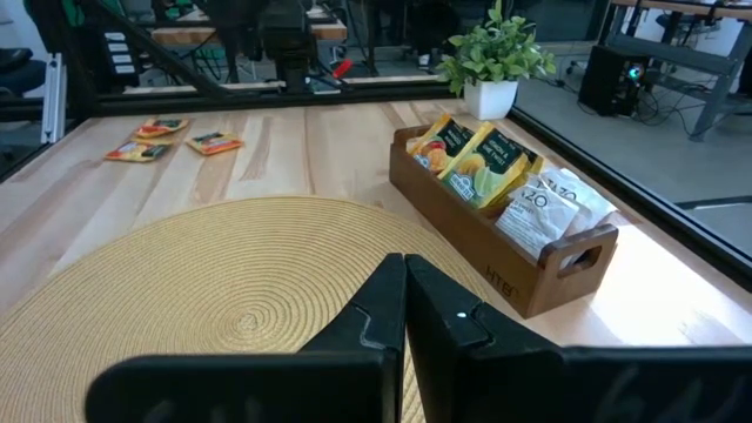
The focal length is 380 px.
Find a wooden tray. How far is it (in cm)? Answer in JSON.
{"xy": [538, 286], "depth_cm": 27.7}
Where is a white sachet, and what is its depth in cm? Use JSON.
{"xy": [536, 217], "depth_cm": 29.7}
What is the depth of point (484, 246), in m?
0.33
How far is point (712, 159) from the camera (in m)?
2.56
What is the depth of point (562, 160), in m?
0.53
